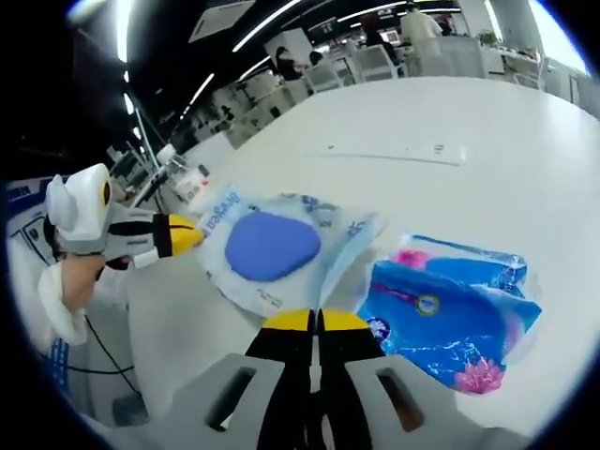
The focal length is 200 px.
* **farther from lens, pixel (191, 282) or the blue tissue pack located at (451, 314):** Pixel (191, 282)
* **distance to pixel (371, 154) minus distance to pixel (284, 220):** 9.7 centimeters
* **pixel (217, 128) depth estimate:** 425.6 centimeters
